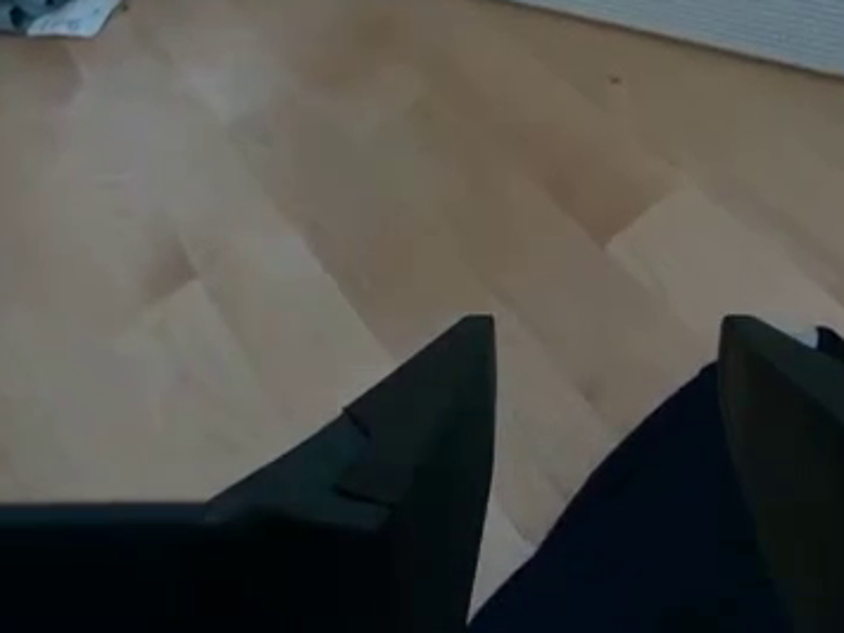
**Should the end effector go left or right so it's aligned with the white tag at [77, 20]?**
Left

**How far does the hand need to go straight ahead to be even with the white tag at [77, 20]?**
About 34.3 centimeters

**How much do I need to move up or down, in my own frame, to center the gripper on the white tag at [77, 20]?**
Up 0.5 centimeters

